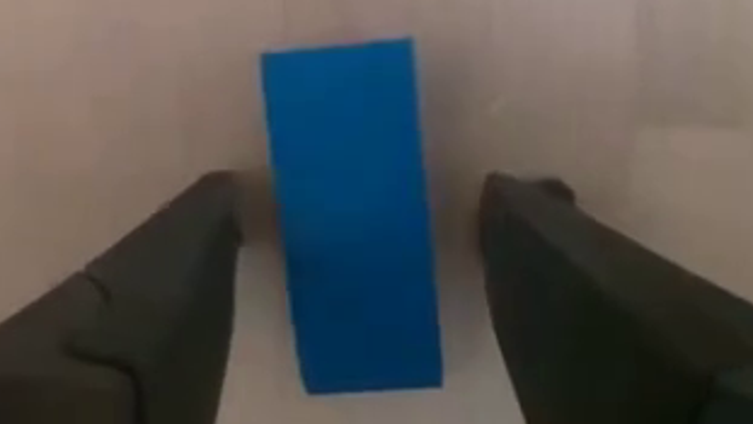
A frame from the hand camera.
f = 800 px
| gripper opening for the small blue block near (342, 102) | 0.017 m |
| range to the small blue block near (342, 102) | 0.088 m |
